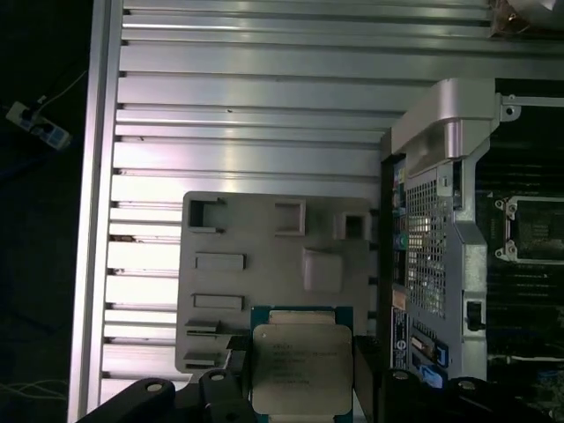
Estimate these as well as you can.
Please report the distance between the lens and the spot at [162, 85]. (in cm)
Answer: 41.9
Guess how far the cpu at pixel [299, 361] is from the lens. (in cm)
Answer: 14.4
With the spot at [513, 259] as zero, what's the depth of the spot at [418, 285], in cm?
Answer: -7.0
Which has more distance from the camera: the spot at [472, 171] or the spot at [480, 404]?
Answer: spot at [472, 171]
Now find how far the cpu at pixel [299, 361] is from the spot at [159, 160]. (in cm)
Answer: 33.5
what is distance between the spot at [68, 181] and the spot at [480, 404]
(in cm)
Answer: 140.2
